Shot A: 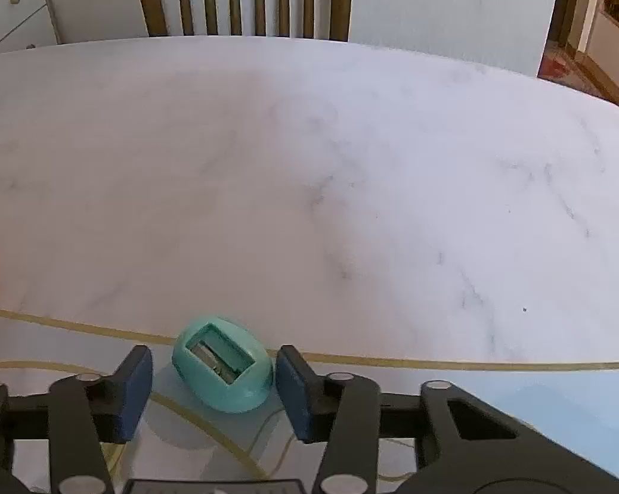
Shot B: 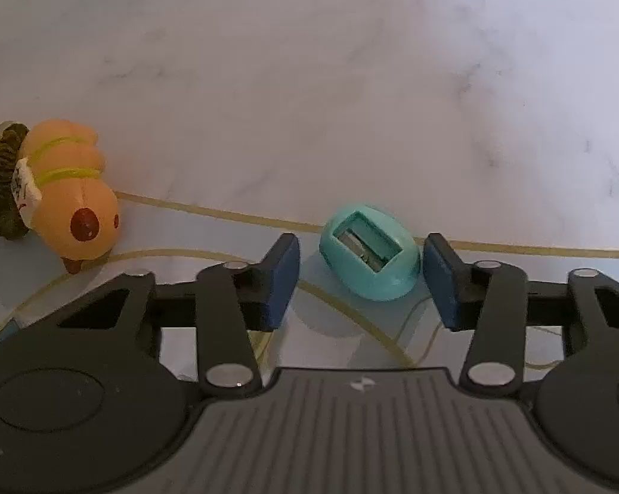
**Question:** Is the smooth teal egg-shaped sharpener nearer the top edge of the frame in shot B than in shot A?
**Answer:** Yes

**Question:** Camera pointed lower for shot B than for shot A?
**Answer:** Yes

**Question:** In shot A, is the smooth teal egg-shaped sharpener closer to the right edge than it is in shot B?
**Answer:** No

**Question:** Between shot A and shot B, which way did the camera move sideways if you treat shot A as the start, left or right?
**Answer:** Left

